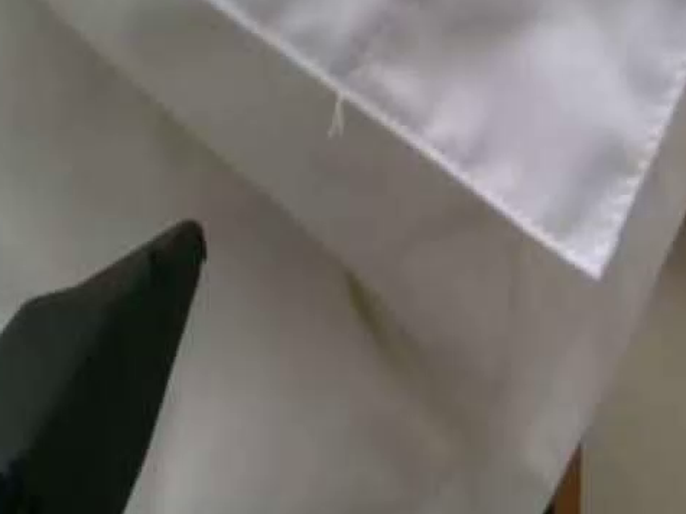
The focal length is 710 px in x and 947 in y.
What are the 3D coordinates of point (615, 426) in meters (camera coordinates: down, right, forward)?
(0.056, 0.120, 0.302)

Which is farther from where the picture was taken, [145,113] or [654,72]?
[145,113]

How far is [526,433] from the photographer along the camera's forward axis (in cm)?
19.3

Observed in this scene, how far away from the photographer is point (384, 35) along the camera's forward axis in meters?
0.097

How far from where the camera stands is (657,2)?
0.098 meters

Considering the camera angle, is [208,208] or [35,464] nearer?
[35,464]

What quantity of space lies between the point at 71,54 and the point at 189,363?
0.055m

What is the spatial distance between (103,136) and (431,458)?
0.364 feet

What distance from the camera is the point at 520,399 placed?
192mm

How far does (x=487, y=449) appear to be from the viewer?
20.4 cm

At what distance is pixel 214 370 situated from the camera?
16.6cm

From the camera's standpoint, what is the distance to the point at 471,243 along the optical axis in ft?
0.538

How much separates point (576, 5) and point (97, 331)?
74 millimetres

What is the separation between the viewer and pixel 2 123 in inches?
5.45

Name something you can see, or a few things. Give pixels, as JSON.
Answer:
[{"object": "white bedding", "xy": [158, 71]}]

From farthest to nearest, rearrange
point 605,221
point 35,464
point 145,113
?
point 145,113, point 605,221, point 35,464

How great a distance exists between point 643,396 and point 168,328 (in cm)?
23.7

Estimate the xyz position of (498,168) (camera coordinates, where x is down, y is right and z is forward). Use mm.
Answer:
(-10, 24, 105)
